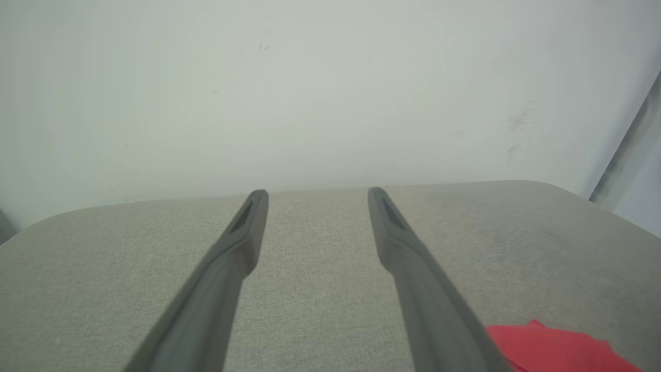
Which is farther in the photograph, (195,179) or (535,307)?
(195,179)

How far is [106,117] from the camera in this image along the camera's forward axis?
52.8 centimetres

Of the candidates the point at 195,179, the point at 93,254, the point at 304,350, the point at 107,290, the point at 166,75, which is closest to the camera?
the point at 304,350

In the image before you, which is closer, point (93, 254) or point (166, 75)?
point (93, 254)

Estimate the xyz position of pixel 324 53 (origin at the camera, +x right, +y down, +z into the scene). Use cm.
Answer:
(-0.9, -26.9, 55.6)

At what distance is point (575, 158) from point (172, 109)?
4.116 ft

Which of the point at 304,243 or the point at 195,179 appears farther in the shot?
the point at 195,179

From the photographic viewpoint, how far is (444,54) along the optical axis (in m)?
0.608

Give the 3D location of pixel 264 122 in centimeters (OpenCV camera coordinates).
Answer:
(-15.0, -12.8, 59.6)

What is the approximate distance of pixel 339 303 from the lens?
268 mm

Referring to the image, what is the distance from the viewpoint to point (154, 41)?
19.07 inches

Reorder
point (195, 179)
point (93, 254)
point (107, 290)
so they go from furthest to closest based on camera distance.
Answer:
point (195, 179), point (93, 254), point (107, 290)

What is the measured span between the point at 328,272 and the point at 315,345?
8.6cm

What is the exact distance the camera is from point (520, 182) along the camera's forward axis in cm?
57.1

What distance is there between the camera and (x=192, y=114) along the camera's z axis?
559mm

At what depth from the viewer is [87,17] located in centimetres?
44.4

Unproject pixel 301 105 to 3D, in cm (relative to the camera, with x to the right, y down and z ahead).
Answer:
(-6.4, -16.6, 59.6)

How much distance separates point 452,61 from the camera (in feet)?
2.032

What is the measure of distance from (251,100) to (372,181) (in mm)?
385

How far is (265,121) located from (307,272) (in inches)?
15.76

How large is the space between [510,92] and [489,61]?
0.403ft

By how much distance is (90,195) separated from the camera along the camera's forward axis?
598 mm

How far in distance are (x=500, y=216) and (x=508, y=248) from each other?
0.298ft
